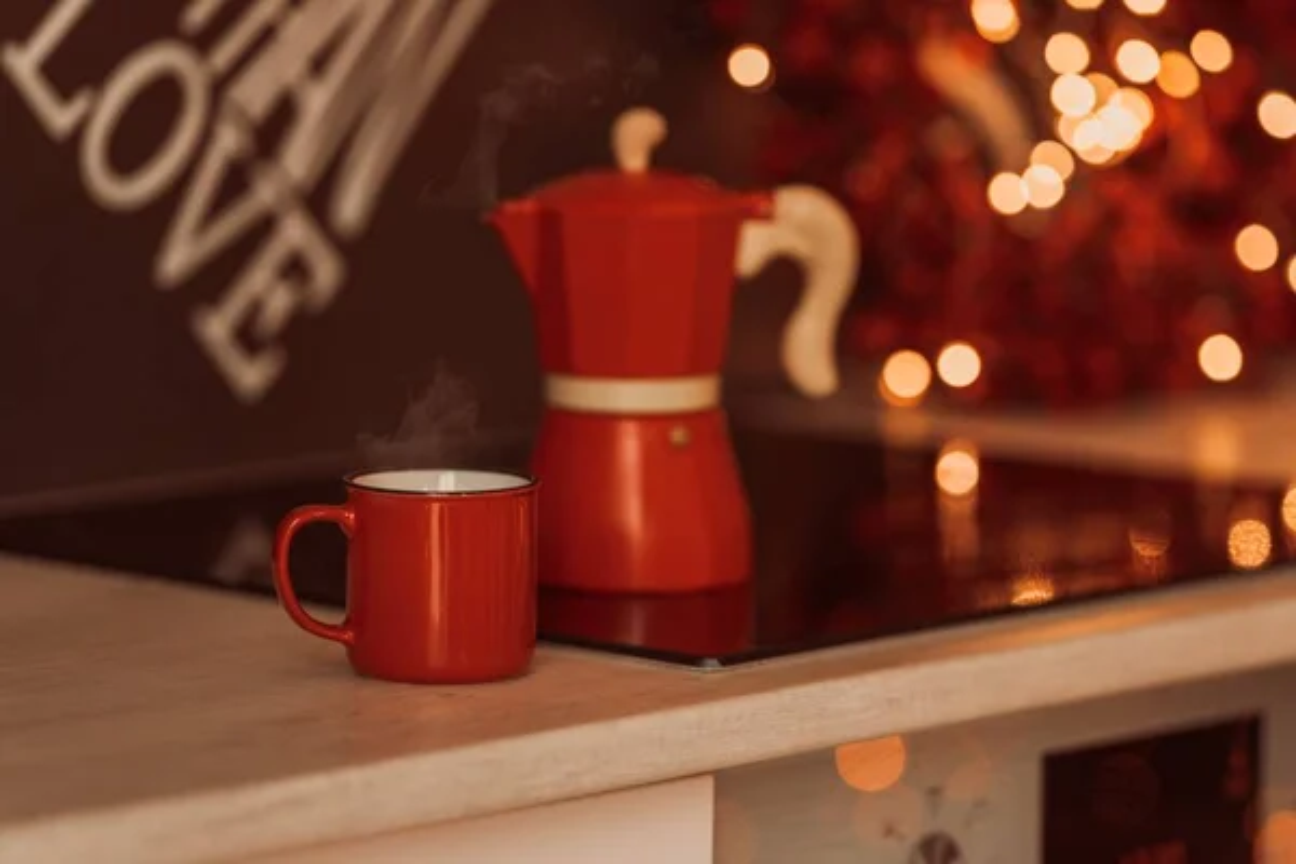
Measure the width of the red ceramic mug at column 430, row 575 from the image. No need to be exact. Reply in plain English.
I'd say 0.1 m.
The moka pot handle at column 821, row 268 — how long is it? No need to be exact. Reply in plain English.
0.1 m end to end.
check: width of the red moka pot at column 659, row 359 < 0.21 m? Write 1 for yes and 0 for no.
1
